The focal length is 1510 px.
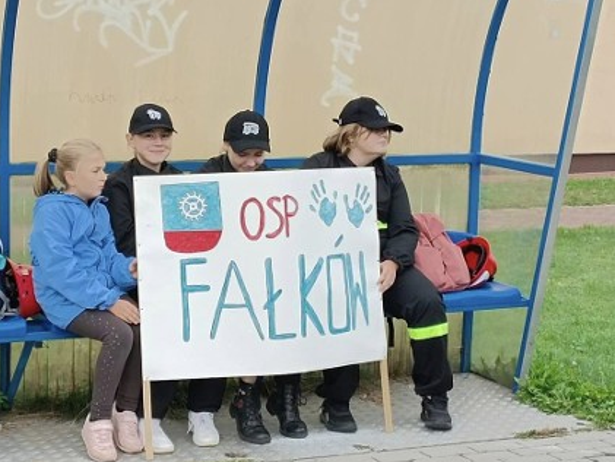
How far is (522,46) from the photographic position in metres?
7.51

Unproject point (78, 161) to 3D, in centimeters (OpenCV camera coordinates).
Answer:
(-94, -28, 615)

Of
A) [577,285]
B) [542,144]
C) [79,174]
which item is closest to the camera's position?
[79,174]

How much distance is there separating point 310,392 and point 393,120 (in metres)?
1.45

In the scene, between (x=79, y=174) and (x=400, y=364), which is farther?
(x=400, y=364)

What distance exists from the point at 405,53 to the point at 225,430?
222 cm

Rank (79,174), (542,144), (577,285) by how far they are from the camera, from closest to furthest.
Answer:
(79,174) < (542,144) < (577,285)

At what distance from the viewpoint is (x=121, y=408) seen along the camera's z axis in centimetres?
616

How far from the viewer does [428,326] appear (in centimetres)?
656

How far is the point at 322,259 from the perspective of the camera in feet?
21.3

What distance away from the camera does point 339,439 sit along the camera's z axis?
6.38m

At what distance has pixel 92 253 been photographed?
20.3 feet

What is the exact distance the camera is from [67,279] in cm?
605

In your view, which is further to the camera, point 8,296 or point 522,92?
point 522,92

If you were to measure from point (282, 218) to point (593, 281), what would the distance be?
4660mm

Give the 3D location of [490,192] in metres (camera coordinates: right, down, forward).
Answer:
(0.92, -0.19, 7.70)

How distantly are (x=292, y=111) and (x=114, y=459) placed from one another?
2.19m

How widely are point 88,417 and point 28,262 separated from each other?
92cm

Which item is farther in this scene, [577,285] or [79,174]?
[577,285]

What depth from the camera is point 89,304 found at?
6.07m

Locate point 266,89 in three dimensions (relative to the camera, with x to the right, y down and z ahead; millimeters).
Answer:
(-198, -679, 7288)

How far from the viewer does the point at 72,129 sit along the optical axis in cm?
684

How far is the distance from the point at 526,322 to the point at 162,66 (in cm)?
211
